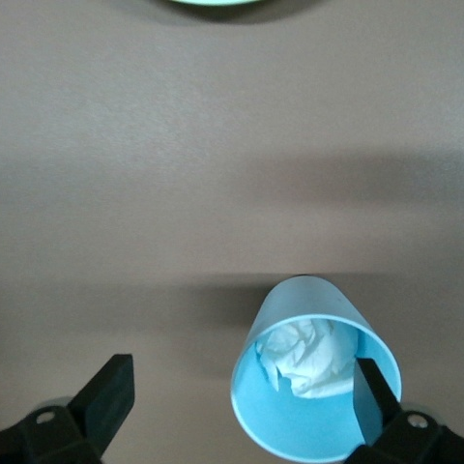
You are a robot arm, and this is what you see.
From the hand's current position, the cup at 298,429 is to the right.
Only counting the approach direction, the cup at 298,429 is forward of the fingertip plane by 0.021 meters.
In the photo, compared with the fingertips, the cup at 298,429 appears lower.
